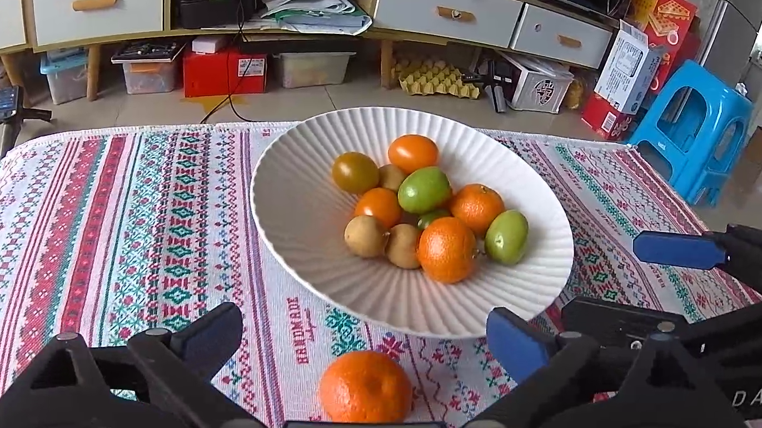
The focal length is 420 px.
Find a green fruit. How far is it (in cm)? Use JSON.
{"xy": [508, 233], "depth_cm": 23.9}
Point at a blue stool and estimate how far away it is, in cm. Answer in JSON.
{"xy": [687, 124], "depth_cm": 124.8}
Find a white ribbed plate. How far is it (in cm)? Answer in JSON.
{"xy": [300, 214], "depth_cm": 24.9}
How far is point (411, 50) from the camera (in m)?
1.354
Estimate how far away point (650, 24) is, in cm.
119.3
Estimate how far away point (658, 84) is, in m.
1.214
